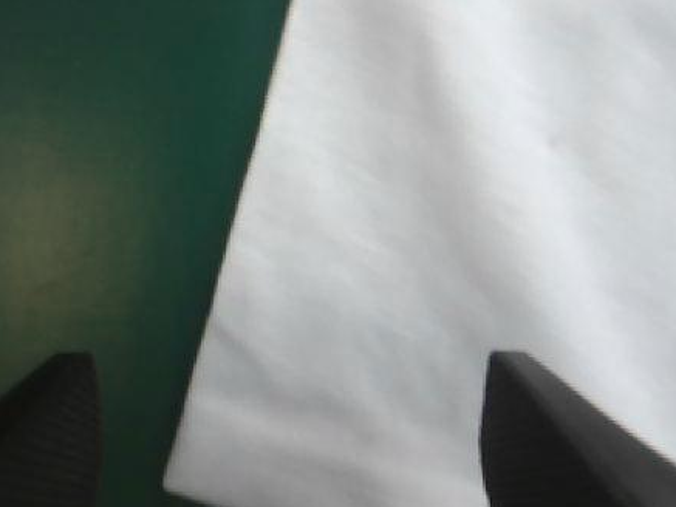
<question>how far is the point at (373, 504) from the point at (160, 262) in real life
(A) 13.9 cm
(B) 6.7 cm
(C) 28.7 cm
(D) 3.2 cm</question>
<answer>(B)</answer>
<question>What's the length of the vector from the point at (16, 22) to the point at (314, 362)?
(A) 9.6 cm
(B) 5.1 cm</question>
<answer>(A)</answer>
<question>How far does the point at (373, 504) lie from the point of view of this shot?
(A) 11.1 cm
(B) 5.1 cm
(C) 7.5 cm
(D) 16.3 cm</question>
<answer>(D)</answer>
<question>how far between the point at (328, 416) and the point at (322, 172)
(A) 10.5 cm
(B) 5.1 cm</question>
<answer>(B)</answer>
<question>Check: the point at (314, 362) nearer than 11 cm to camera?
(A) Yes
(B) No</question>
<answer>(B)</answer>
